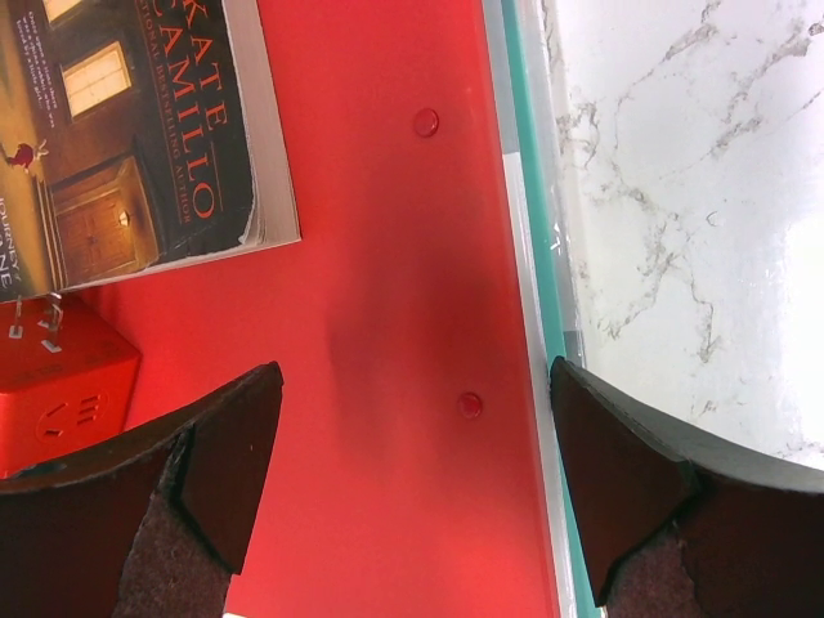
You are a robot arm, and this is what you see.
1. Panning which way, left or right, would be sensible if you want the red box at pixel 65,399 centred in the shot?
Left.
2. If the right side of the image is trimmed away right up to the gripper, is the book at pixel 144,164 removed?
No.
3. In photo terms, if a rope tied to the red box at pixel 65,399 is pulled rightwards, does the red box at pixel 65,399 move toward the centre or away from the centre?
Toward the centre.
